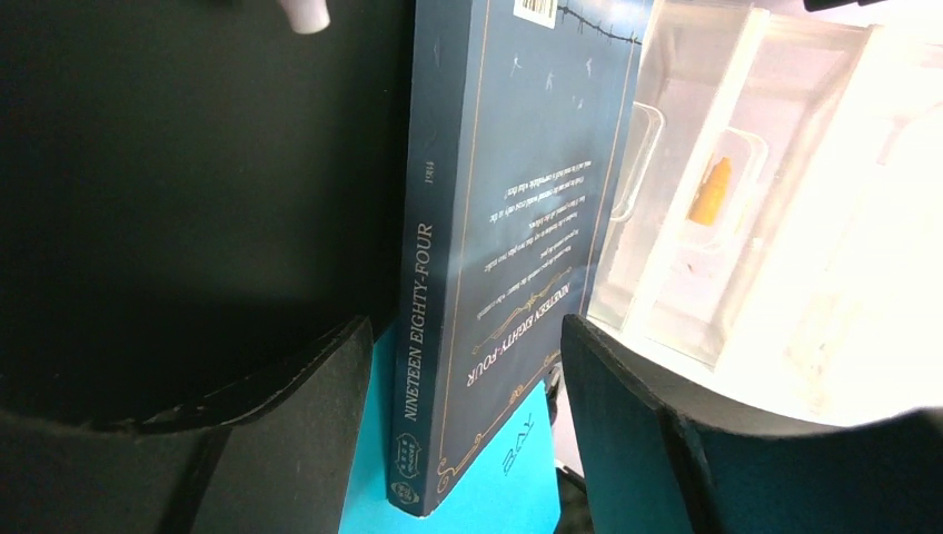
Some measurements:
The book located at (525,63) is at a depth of 137 millimetres.
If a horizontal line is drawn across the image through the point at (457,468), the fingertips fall above it.
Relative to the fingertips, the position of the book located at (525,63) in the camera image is higher.
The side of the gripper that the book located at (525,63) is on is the right.
